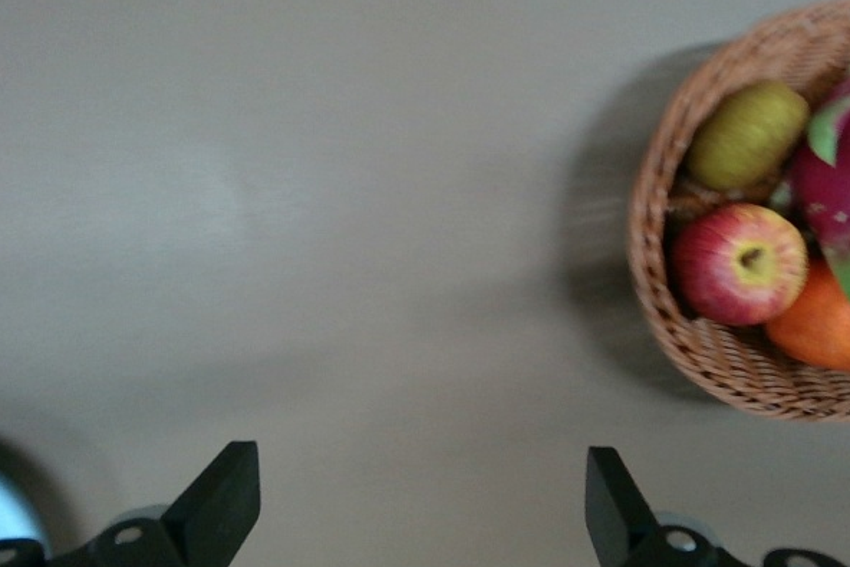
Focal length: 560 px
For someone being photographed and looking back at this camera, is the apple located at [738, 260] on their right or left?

left

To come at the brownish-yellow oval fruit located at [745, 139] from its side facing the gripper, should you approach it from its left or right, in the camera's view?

left

